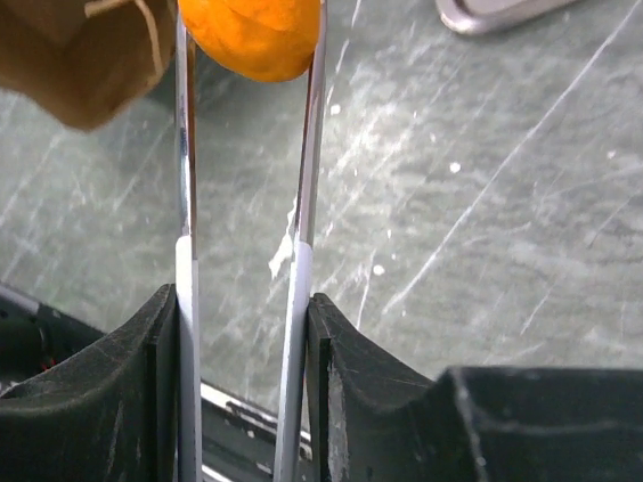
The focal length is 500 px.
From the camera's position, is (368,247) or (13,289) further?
(13,289)

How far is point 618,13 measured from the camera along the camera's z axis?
0.362 m

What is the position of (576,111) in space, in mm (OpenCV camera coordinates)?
(174, -90, 359)

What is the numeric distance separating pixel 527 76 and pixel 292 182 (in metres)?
0.194

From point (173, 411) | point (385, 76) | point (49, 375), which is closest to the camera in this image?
point (49, 375)

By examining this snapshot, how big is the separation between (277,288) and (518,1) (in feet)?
0.942

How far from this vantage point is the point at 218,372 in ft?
1.365

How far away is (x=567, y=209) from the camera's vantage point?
0.350m

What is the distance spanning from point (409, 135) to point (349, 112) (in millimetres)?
56

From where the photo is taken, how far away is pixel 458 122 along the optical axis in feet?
1.265

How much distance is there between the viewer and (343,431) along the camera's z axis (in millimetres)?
70

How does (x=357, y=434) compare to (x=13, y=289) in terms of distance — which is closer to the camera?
(x=357, y=434)

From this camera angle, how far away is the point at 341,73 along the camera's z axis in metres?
0.427

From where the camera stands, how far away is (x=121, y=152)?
500 mm

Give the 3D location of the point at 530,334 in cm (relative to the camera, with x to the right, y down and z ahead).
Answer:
(13.8, 6.2, 34.3)

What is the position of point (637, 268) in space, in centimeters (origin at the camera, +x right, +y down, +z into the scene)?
(19.7, 1.7, 33.0)

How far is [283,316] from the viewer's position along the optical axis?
1.331ft

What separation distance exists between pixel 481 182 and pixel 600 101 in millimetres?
91

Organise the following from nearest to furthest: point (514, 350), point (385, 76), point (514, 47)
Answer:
point (514, 350) < point (514, 47) < point (385, 76)

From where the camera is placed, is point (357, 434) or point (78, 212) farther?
point (78, 212)

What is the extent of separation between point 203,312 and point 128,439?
1.197ft

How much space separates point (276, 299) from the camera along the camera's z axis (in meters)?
0.410

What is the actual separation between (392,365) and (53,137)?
573mm
